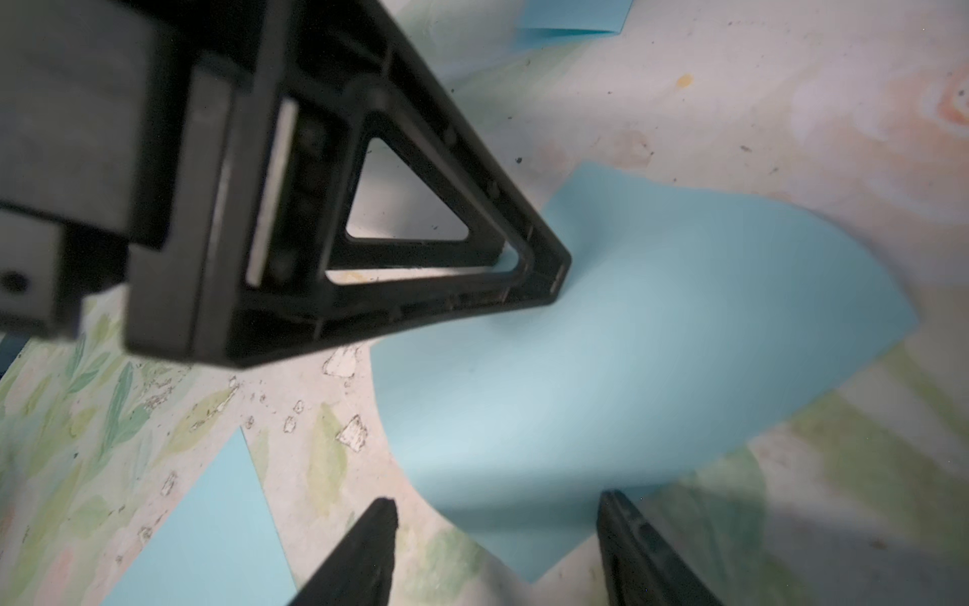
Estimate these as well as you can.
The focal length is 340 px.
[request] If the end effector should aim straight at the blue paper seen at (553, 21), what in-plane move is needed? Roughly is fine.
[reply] Right 1 inch and up 5 inches.
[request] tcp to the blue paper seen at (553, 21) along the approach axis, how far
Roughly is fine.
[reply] Around 6 inches.
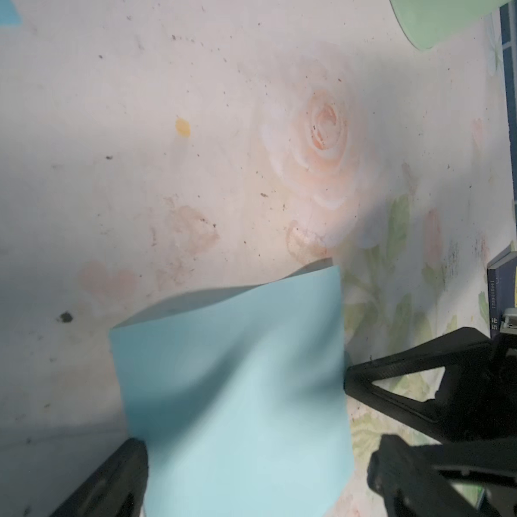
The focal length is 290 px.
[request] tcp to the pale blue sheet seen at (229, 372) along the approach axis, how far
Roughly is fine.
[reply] Around 1 inch.
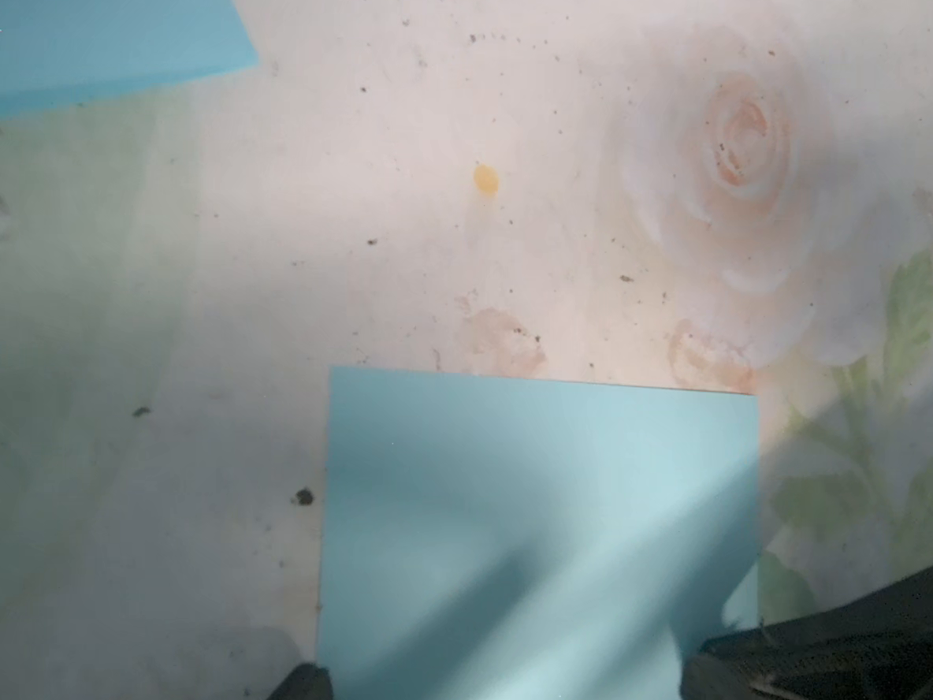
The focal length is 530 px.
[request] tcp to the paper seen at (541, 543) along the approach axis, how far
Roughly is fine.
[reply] Around 1 inch.
